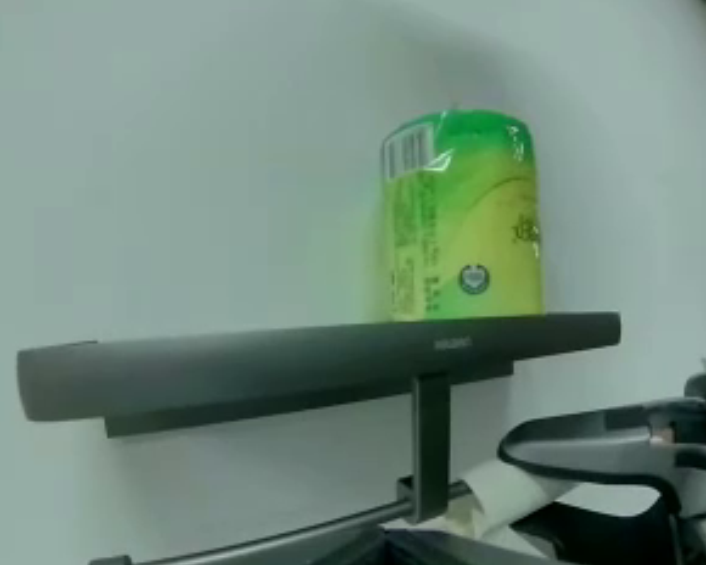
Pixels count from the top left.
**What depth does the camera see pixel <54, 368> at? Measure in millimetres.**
83

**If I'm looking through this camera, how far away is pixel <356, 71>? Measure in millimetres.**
247

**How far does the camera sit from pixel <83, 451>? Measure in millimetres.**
154

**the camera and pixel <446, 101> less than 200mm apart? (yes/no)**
No

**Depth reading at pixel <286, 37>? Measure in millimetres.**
230

